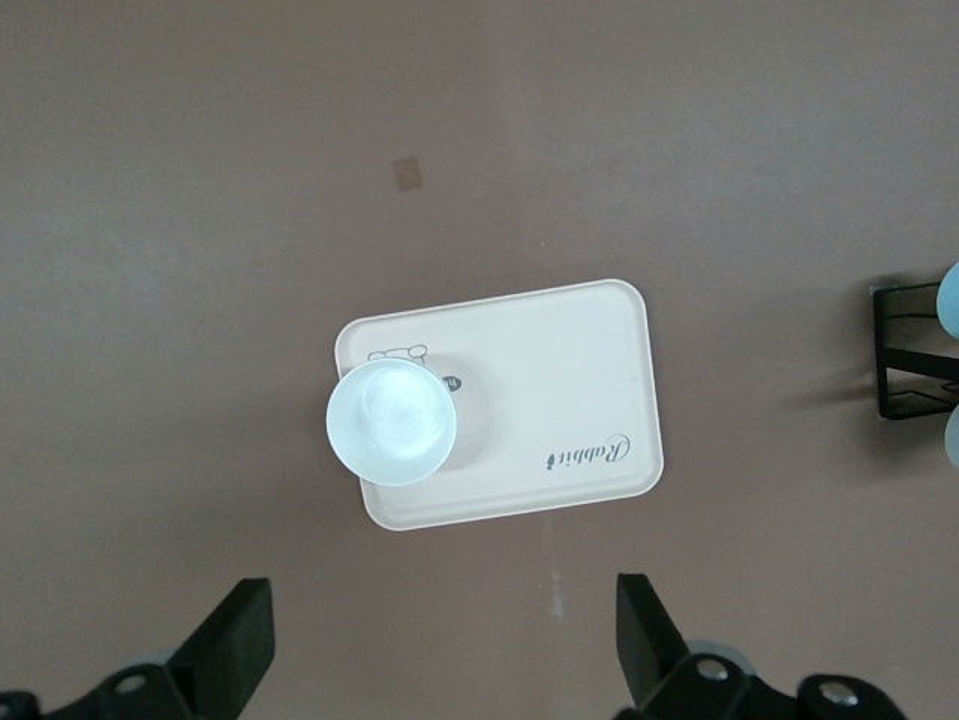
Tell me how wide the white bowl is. About 12.2 cm
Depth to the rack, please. About 53.5 cm
